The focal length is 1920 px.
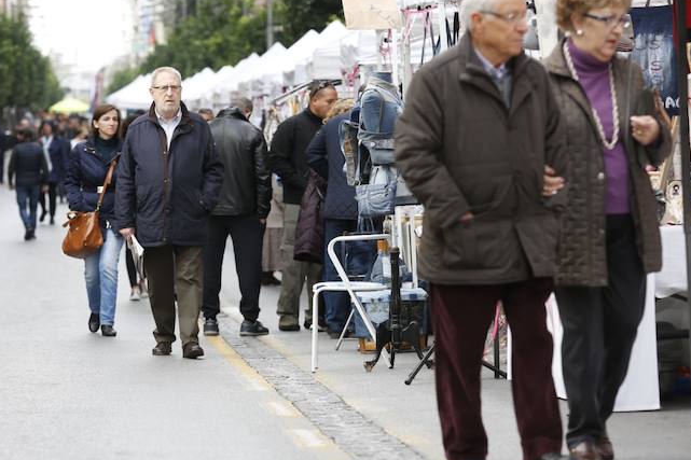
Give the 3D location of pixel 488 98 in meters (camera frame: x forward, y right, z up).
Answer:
(7.47, 0.56, 0.51)

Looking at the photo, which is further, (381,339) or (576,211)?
(381,339)

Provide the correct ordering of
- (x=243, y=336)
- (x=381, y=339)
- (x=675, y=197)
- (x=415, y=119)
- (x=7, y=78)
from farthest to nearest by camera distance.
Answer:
(x=7, y=78) > (x=243, y=336) > (x=381, y=339) > (x=675, y=197) > (x=415, y=119)

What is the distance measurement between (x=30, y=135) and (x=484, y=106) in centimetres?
2746

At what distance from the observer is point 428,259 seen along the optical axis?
7612 millimetres

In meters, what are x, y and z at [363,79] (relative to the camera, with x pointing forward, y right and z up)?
(19.41, 0.18, 1.52)

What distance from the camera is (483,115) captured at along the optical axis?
745cm

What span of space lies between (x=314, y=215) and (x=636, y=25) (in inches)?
119

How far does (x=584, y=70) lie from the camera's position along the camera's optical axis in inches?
314

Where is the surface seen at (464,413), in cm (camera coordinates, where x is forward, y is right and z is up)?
(761, 47, -73)

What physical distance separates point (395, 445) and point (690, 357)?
1749mm

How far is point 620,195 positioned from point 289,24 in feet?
118

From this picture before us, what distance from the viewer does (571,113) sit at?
25.6 ft

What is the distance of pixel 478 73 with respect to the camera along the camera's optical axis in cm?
745

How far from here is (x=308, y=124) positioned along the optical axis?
1589 cm

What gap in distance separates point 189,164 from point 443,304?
19.6 ft

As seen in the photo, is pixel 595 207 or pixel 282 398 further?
pixel 282 398

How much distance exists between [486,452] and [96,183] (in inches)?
325

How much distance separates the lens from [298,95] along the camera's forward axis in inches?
915

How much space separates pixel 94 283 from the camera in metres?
15.8

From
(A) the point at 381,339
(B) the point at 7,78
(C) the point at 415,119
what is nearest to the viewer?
(C) the point at 415,119

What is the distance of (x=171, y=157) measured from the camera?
13.4 metres

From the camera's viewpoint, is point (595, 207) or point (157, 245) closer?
point (595, 207)
